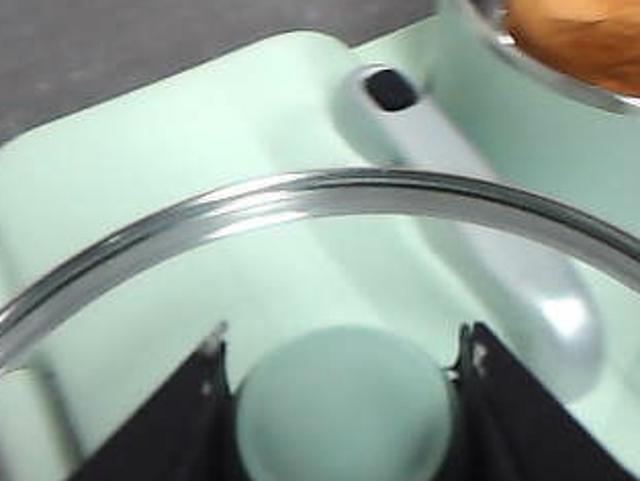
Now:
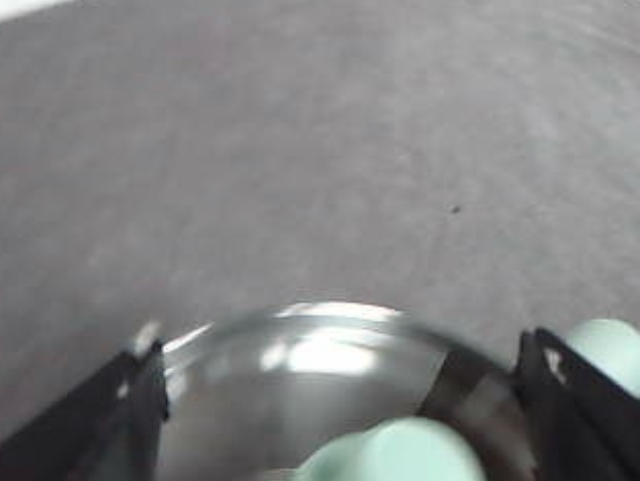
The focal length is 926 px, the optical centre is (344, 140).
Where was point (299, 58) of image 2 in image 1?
out of view
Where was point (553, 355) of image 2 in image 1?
on the gripper
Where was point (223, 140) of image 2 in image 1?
out of view
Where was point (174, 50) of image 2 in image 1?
out of view
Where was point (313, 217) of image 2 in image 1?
out of view
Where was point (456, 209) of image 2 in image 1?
out of view
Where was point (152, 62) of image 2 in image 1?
out of view
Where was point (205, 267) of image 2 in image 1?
out of view
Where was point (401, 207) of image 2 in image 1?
out of view
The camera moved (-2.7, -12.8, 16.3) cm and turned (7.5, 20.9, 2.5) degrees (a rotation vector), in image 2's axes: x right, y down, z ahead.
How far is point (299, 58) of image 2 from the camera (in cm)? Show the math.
Match in image 1: out of view, so can't triangulate
Depth ≈ 63.4 cm
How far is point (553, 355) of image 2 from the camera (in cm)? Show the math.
Match in image 1: it moves with the camera, so can't triangulate
Depth ≈ 10.9 cm
